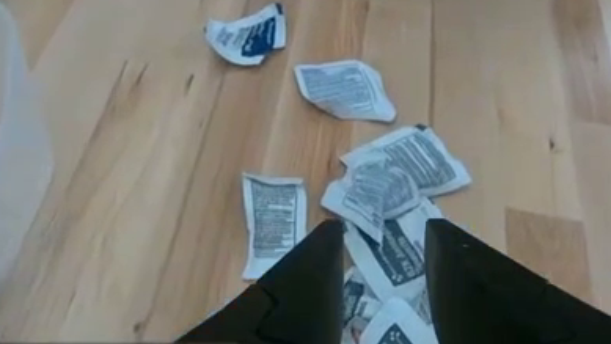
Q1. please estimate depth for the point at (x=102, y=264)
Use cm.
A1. It's roughly 22.6 cm from the lens.

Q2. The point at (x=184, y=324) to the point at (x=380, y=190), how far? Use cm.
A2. approx 10.5 cm

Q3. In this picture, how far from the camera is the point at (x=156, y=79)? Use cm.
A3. The camera is 28.0 cm from the point at (x=156, y=79).

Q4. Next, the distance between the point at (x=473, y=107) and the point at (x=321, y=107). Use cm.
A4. Straight line: 9.3 cm.

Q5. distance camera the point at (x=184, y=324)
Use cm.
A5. Estimated at 21.7 cm.

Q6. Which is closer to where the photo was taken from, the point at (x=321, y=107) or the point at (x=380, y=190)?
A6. The point at (x=380, y=190) is closer.

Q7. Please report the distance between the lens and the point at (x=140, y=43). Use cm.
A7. Approximately 29.2 cm.

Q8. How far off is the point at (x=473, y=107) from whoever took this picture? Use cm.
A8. 29.7 cm.

